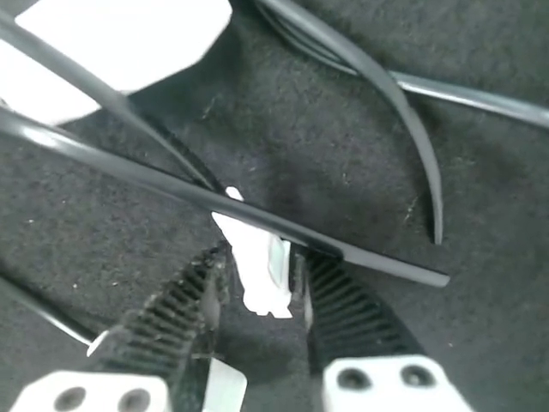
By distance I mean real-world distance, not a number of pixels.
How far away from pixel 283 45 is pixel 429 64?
0.127 ft

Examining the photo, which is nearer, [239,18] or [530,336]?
[239,18]

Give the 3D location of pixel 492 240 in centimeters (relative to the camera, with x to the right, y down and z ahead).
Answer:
(7.2, 1.3, 12.7)

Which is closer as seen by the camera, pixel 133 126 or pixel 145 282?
pixel 133 126

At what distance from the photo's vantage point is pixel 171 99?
0.354 ft

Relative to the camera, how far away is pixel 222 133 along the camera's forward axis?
4.41 inches

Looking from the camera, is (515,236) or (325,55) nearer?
(325,55)

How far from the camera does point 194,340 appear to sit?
0.292ft

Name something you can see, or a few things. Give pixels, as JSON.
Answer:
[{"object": "white plug", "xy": [262, 293]}]

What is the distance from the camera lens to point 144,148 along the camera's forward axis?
11.4 centimetres

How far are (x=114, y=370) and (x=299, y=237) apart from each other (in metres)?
0.056

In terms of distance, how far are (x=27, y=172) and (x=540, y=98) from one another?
14.9cm

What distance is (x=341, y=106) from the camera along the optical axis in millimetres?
108

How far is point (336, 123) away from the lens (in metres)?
0.110

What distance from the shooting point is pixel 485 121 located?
11.0 cm

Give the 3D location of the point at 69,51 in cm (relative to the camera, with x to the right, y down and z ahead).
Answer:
(-4.2, -3.1, 8.2)

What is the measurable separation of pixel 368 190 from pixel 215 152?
0.048 m

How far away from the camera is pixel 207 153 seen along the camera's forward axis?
115mm
